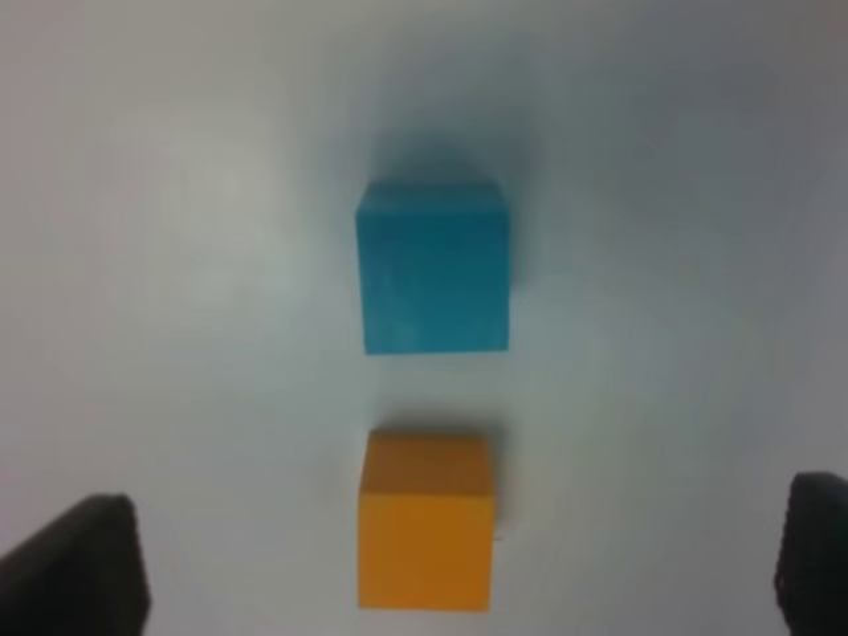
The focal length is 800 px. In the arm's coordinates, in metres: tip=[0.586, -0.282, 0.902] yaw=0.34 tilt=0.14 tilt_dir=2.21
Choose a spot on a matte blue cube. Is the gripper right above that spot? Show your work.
Matte blue cube: at (433, 241)
Spot straight below the gripper: (439, 329)
Offset right in the image ≈ -0.002 m
Offset up in the image ≈ 0.024 m
Image right, in the arm's axes = (cos(yaw), sin(yaw)) = (cos(0.34), sin(0.34)) = (0.943, 0.333)
Image up, in the arm's axes = (-sin(yaw), cos(yaw)) = (-0.333, 0.943)
Move = offset right × image right + offset up × image up = -0.002 × (0.943, 0.333) + 0.024 × (-0.333, 0.943) = (-0.010, 0.022) m
Goal = tip + move = (0.586, -0.282) + (-0.010, 0.022) = (0.576, -0.260) m
Length of the move = √((-0.010)² + 0.022²) = 0.024 m
Lined up (within 0.02 m)? 0.024 ≥ 0.02, so no
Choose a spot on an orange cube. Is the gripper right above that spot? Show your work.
Orange cube: at (428, 489)
Spot straight below the gripper: (439, 329)
Offset right in the image ≈ -0.002 m
Offset up in the image ≈ -0.051 m
Image right, in the arm's axes = (cos(yaw), sin(yaw)) = (cos(0.34), sin(0.34)) = (0.943, 0.333)
Image up, in the arm's axes = (-sin(yaw), cos(yaw)) = (-0.333, 0.943)
Move = offset right × image right + offset up × image up = -0.002 × (0.943, 0.333) + (-0.051) × (-0.333, 0.943) = (0.015, -0.049) m
Goal = tip + move = (0.586, -0.282) + (0.015, -0.049) = (0.601, -0.331) m
Length of the move = √(0.015² + (-0.049)²) = 0.051 m
Lined up (within 0.02 m)? 0.051 ≥ 0.02, so no
